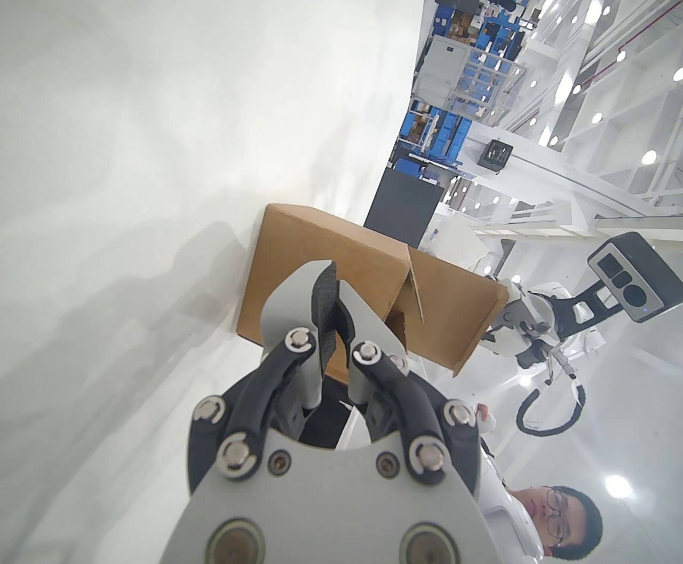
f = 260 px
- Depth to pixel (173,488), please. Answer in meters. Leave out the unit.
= 0.156
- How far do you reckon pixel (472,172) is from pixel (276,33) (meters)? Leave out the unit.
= 8.400
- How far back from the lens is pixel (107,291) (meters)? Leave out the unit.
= 0.067
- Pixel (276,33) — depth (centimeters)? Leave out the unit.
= 8.8
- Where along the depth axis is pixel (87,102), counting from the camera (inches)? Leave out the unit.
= 1.8
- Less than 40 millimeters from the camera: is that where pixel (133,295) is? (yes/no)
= No
